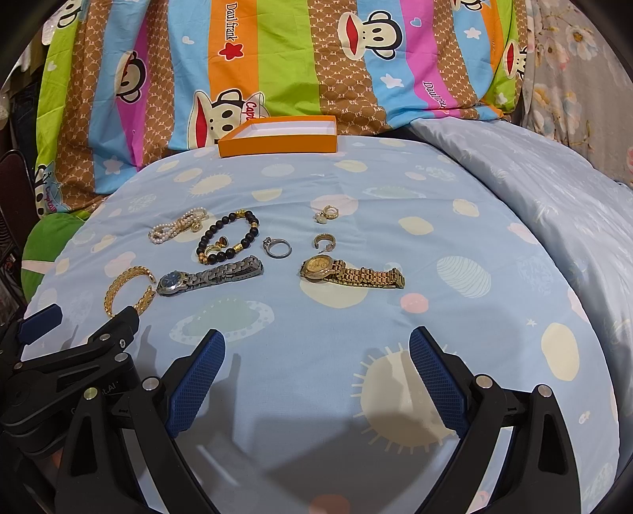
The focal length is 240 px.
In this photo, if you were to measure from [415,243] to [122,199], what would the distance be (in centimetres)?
44.6

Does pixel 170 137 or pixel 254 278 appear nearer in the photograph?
pixel 254 278

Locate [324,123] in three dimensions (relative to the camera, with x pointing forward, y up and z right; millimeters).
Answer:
(501, 331, 15)

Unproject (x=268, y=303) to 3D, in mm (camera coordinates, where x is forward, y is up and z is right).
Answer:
(161, -25, -34)

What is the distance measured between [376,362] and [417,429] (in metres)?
0.047

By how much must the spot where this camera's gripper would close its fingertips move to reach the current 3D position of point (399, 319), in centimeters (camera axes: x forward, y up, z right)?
(1.8, 0.2, 5.1)

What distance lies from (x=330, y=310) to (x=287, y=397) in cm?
6.2

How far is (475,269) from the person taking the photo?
6.85 inches

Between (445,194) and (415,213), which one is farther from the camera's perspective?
(445,194)

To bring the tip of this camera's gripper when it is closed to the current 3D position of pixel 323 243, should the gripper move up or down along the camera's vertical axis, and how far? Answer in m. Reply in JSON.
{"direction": "up", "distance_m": 0.055}

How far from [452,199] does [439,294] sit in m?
0.160

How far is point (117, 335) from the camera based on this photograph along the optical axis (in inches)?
3.85

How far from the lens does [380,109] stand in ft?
1.511

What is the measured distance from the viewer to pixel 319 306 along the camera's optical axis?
159 mm

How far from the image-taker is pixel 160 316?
0.153 meters

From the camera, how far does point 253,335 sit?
5.66 inches

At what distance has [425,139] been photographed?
0.440 meters

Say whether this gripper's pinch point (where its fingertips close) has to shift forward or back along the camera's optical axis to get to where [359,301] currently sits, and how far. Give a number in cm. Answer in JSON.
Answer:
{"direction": "forward", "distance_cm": 3.0}

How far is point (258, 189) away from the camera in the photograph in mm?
279

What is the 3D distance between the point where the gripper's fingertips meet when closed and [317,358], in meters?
0.016

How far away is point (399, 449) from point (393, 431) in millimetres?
11

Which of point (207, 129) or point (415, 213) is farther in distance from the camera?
point (207, 129)

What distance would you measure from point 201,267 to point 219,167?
0.775 ft

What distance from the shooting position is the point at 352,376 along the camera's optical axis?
0.406 feet

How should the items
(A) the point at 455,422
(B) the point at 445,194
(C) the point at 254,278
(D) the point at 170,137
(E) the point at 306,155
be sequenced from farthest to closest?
(D) the point at 170,137 > (E) the point at 306,155 > (B) the point at 445,194 > (C) the point at 254,278 > (A) the point at 455,422

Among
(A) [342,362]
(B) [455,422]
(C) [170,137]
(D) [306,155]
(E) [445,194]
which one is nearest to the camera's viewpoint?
(B) [455,422]

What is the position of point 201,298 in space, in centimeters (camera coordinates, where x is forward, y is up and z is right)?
(16.6, -2.4, -8.6)
